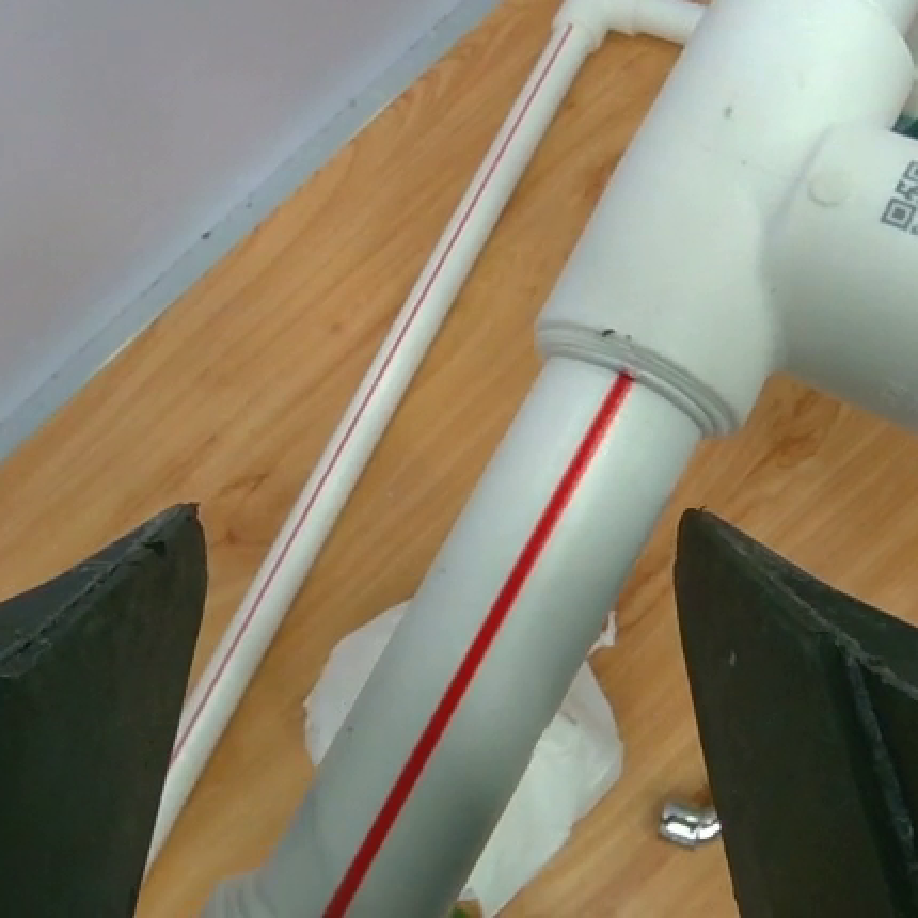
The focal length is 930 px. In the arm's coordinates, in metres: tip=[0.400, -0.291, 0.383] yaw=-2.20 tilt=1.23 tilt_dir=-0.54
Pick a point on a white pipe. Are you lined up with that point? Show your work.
White pipe: pixel (460, 699)
Where the gripper would land if it went straight down: (609, 668)
Error right in the picture ≈ 0.009 m, after correcting for the viewing angle (in raw pixels, the point is left of the landing spot)
Error up in the picture ≈ -0.028 m
Picture right, in the arm's axes = (cos(yaw), sin(yaw)) = (cos(-2.20), sin(-2.20)) = (-0.589, -0.808)
Picture up, in the arm's axes = (-sin(yaw), cos(yaw)) = (0.808, -0.589)
Move = error right × picture right + error up × picture up = 0.009 × (-0.589, -0.808) + (-0.028) × (0.808, -0.589) = (-0.028, 0.009) m
Target = tip + move = (0.400, -0.291) + (-0.028, 0.009) = (0.372, -0.282) m
Length of the move = √((-0.028)² + 0.009²) = 0.029 m
Lined up (within 0.02 m)? 0.029 ≥ 0.02, so no
